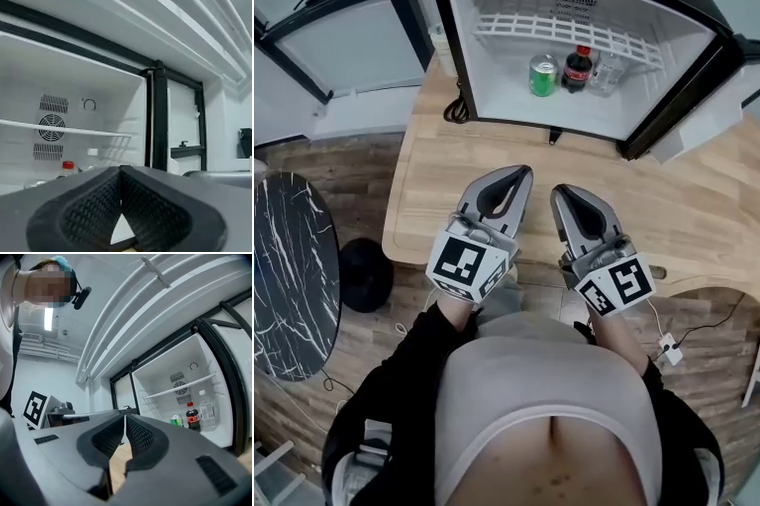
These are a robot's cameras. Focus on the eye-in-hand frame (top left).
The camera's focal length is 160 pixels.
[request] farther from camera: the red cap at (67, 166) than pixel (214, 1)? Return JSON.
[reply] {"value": false}
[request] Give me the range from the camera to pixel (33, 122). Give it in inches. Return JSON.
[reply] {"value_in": 17.2}
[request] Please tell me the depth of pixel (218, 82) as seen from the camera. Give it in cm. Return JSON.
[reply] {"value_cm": 188.5}
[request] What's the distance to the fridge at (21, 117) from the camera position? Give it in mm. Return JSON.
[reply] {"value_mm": 415}
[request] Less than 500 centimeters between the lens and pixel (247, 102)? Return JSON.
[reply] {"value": true}
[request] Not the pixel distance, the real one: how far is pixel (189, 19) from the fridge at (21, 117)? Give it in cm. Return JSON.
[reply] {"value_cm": 151.6}
